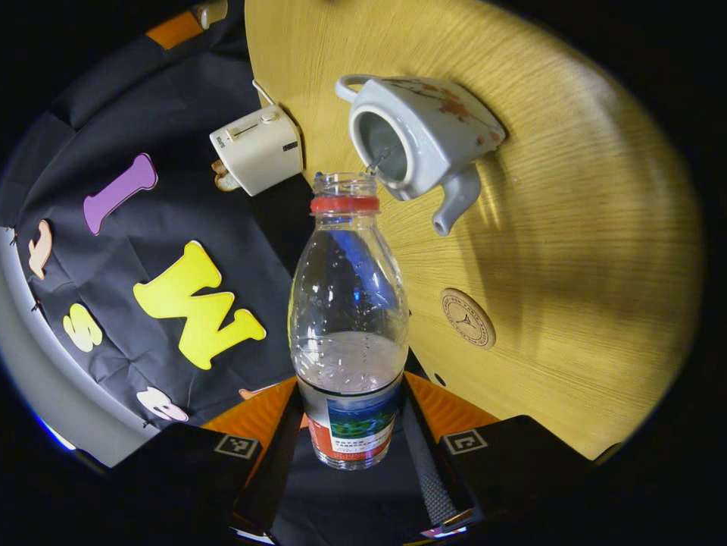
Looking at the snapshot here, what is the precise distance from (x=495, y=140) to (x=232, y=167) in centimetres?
37.1

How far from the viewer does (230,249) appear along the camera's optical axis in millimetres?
523

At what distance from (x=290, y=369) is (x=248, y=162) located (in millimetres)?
590

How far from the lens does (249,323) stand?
56.0 cm

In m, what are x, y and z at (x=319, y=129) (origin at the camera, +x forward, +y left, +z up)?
(0.321, 0.068, 0.265)

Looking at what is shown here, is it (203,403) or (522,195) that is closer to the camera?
(522,195)

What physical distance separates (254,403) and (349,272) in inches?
3.42

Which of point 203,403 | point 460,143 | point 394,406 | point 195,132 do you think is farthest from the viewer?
point 203,403

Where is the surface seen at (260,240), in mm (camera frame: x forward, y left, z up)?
(540, 248, 92)

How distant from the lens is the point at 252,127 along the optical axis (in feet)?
0.99

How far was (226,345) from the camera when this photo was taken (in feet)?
1.81

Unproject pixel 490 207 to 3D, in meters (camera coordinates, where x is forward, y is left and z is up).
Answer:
(0.154, -0.094, 0.055)

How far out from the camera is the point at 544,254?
13.0 centimetres

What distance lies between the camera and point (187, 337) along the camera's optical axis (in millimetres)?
521

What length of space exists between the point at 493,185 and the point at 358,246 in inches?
4.56

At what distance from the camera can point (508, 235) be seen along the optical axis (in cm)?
15.4

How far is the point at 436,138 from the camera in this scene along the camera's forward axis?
79 millimetres

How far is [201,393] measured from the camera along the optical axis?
568mm

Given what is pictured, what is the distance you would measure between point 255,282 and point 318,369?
520 millimetres

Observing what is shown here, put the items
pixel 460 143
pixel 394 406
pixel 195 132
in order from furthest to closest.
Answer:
1. pixel 195 132
2. pixel 394 406
3. pixel 460 143

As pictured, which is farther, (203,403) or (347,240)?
(203,403)

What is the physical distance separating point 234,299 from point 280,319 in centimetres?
13.5
